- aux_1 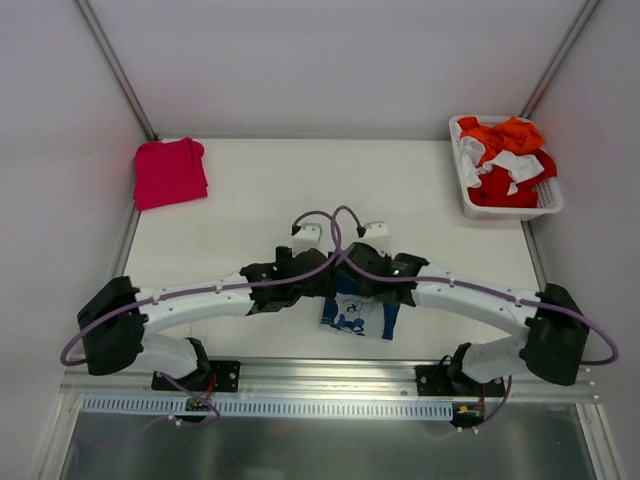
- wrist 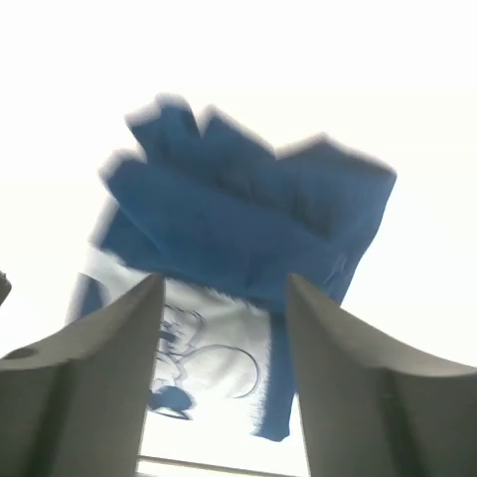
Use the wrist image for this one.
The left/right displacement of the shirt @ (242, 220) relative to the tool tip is 0.3 inches to the right.
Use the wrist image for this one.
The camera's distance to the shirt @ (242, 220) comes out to 9.9 inches.
